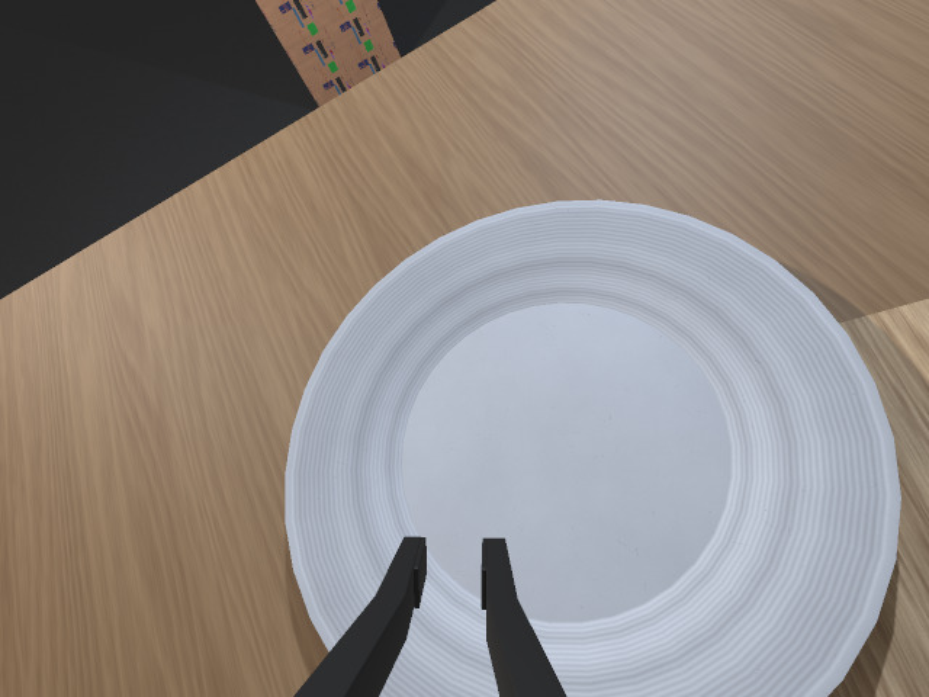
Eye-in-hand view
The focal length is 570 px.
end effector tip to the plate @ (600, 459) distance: 12.3 cm.
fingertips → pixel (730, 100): 31.4 cm.
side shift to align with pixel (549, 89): 4.8 cm right.
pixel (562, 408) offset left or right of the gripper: 4.4 cm right.
